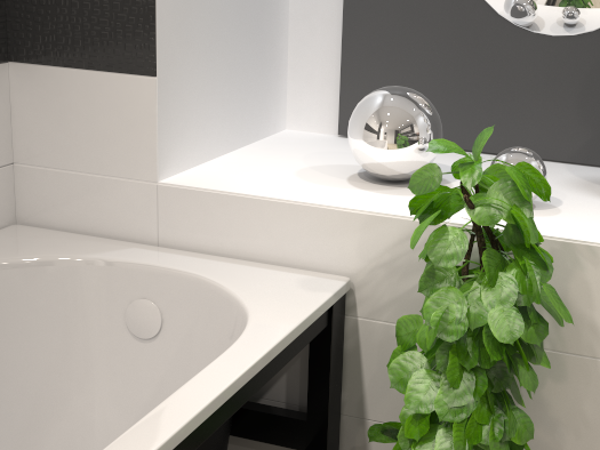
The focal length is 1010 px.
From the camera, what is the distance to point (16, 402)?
2668 mm

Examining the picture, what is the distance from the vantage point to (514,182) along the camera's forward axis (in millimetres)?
2084

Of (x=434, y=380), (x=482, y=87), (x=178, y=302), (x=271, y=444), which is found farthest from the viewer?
(x=482, y=87)

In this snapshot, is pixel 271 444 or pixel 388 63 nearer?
pixel 271 444

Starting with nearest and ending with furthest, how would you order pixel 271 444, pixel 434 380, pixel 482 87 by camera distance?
pixel 434 380
pixel 271 444
pixel 482 87

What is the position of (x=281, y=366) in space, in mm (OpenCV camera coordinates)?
(-39, 309, 2232)

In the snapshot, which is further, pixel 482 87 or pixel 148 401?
pixel 482 87

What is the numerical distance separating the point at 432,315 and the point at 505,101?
1.24m

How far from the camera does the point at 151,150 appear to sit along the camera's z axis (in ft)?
8.84

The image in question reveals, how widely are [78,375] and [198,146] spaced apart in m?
0.71

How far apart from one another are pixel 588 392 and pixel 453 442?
0.46 m

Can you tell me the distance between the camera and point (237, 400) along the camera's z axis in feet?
6.67

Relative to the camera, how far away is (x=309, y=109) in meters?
3.41

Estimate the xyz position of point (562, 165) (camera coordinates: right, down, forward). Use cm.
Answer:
(81, -19, 307)

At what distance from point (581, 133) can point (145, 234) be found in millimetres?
1341

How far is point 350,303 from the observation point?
2.58m

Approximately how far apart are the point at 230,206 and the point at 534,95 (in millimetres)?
1060

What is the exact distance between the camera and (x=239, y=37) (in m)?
3.04

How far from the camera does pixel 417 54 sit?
319 centimetres

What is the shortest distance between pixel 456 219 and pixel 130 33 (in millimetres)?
959

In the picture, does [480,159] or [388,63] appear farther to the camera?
[388,63]

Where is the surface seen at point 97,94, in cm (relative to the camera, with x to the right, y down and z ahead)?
(-53, -34, 271)

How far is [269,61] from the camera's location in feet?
10.7
